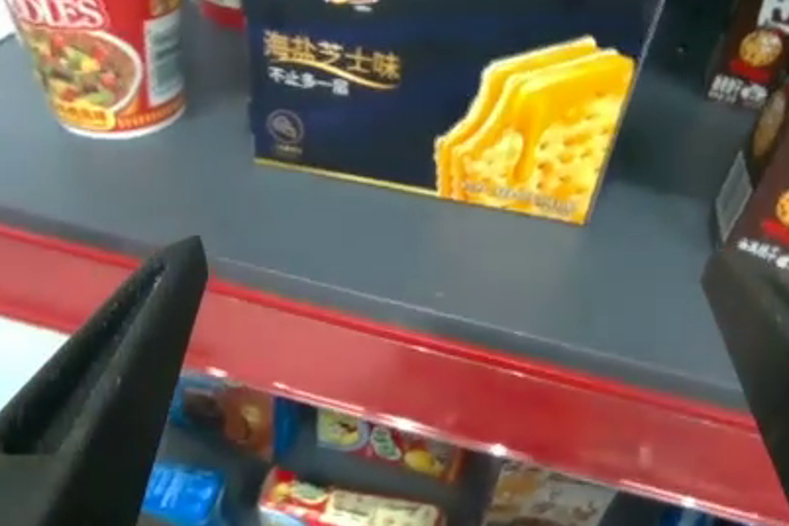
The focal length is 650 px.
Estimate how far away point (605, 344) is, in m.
0.246
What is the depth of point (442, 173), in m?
0.290
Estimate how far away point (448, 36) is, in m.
0.251
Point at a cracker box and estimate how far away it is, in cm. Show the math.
Position in the image: (444, 85)
Edges: (249, 45), (628, 97)
Apparent span = √((628 - 249)² + (97 - 45)²) = 383 px
Real span ≈ 15.7 cm
Depth = focal length · real span / apparent span = 650 · 15.7 / 383 = 26.6 cm
